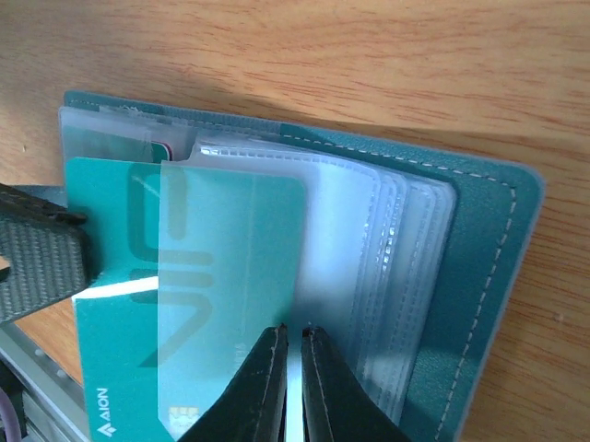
Can you tell how far pixel 254,71 is from the camera (millimeters)? Leave out the unit.
=> 96
Would you say pixel 239,235 lies more than 200 mm from where the camera is? (Y/N)
=> N
What is the depth value of pixel 38,62 (millimeters)? Leave out the unit.
=> 153
Is pixel 70,87 more in the foreground than pixel 562,300? (Y/N)
=> N
Estimate how far pixel 172,265 lies from pixel 293,281 in the physical scene. (in millimeters) Leave out the unit.
=> 30
Quick one: depth of pixel 172,265 (millimeters)? Leave out the unit.
=> 89
